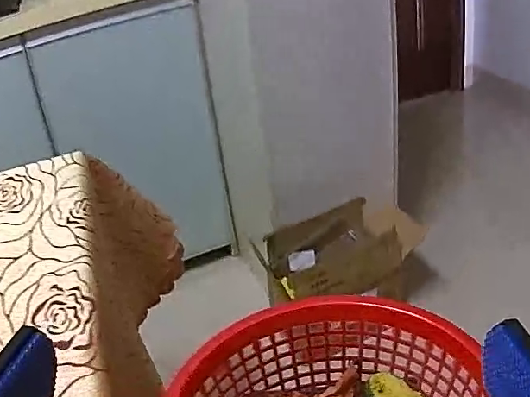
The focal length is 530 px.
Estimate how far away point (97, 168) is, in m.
0.613
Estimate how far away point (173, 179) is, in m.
1.295
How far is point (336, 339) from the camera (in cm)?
36.7
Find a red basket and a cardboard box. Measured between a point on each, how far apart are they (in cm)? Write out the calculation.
Red basket: pixel (305, 343), depth ≈ 36.7 cm
Cardboard box: pixel (357, 249), depth ≈ 109.3 cm
Gap across the image ≈ 16.0 cm
Depth gap = 109.3 − 36.7 = 72.6 cm
Total distance = √(gap across the image² + depth gap²) = √(16.0² + 72.6²) = 74.3 cm
